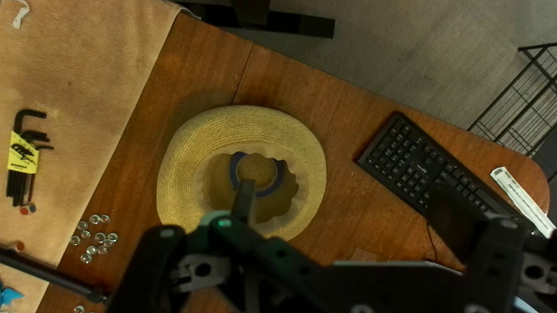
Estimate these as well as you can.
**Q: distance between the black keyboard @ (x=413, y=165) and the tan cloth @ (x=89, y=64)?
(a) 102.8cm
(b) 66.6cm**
b

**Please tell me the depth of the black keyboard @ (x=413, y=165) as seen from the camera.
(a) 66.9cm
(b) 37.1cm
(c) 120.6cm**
a

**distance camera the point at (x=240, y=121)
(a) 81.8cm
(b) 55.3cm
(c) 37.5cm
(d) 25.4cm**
b

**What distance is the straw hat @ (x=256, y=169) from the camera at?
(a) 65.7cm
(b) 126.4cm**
a

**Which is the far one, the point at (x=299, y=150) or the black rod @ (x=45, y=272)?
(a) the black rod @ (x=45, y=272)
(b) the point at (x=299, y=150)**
a

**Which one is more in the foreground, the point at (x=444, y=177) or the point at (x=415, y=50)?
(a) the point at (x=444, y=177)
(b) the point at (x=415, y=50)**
a

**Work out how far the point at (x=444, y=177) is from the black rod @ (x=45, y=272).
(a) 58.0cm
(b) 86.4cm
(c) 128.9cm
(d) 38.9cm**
b

